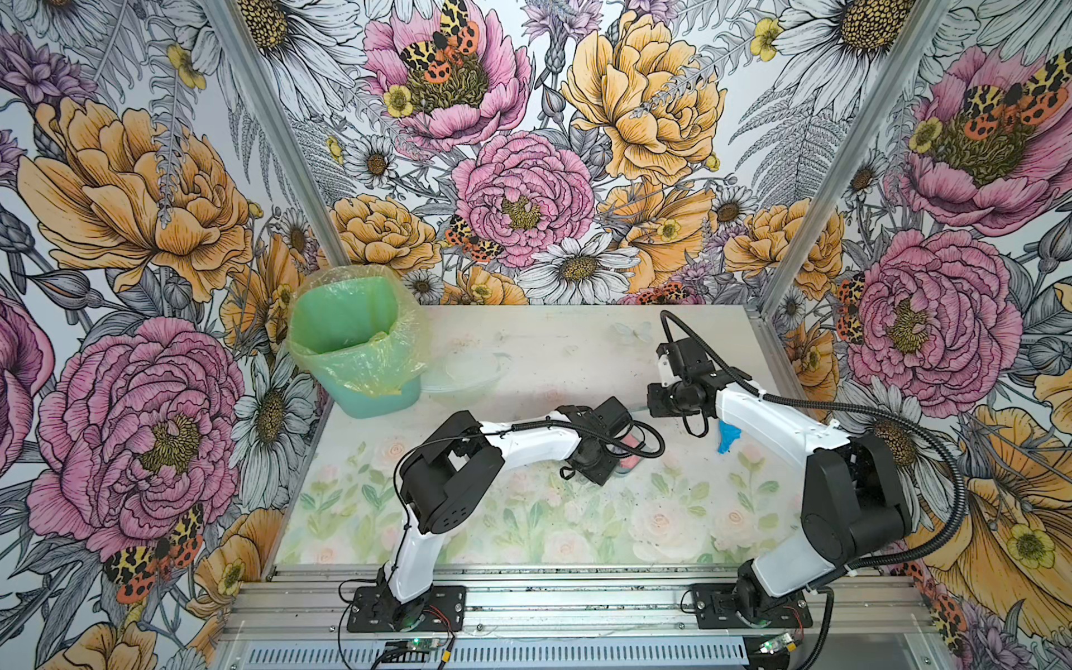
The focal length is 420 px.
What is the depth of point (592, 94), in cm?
84.1
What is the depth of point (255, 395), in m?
0.812
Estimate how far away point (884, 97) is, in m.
0.821
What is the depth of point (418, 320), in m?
0.847
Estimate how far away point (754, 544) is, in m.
0.833
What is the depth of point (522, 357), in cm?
112.0
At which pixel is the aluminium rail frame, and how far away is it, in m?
(526, 616), 0.748 m
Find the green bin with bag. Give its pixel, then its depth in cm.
(362, 330), 100.0 cm
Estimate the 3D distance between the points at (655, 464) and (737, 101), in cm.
77.1
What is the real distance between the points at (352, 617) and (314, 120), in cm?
94.7
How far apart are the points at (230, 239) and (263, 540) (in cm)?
57.6
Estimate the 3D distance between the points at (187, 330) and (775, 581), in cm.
96.9
